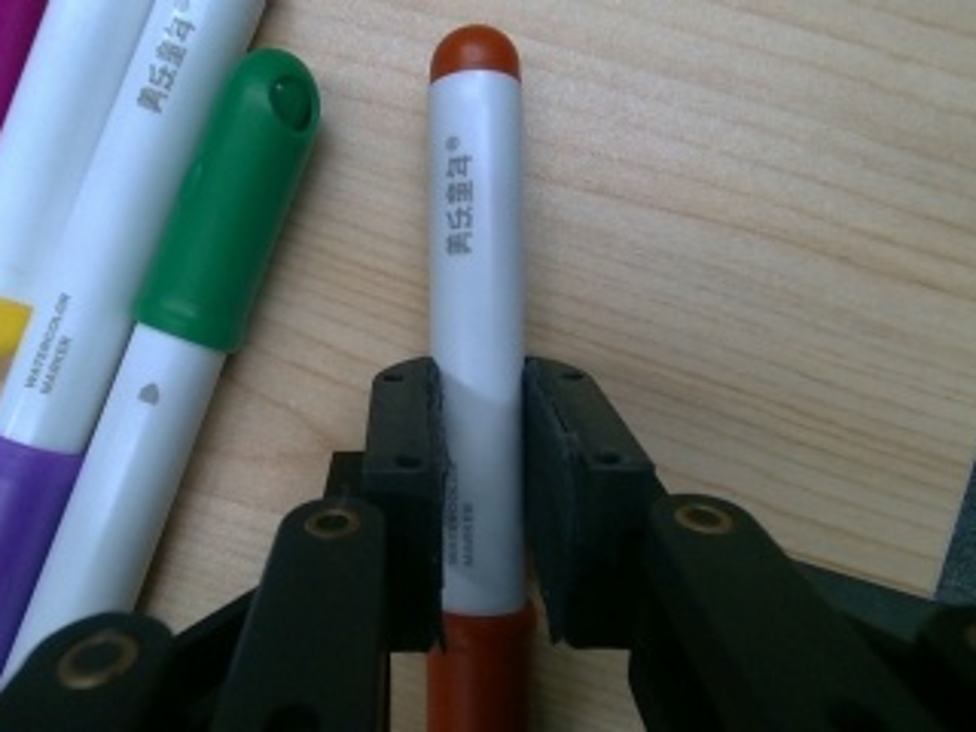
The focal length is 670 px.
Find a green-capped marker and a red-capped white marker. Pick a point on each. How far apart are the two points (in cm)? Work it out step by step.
Green-capped marker: pixel (221, 199), depth: about 10.0 cm
Red-capped white marker: pixel (477, 230), depth: about 8.6 cm
Offset in the image plane: about 3.8 cm
Depth offset = 10.0 - 8.6 = 1.4 cm
Straight-line distance = sqrt(offset in the image plane^2 + depth offset^2) = sqrt(3.8^2 + 1.4^2) = 4.0 cm
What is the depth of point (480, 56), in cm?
8.6
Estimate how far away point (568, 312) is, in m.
0.113
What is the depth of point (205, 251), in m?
0.100
